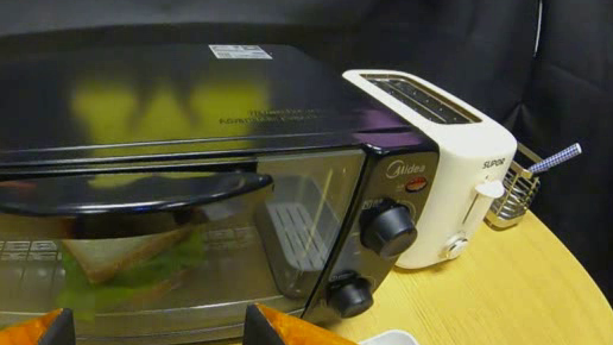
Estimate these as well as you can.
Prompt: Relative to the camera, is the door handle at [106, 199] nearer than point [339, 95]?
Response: yes

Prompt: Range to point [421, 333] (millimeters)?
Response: 298 mm

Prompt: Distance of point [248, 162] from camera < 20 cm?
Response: yes

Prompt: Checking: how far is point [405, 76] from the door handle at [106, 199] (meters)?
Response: 0.385 m

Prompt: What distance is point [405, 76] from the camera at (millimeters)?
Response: 425 mm

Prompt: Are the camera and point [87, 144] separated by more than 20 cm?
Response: no

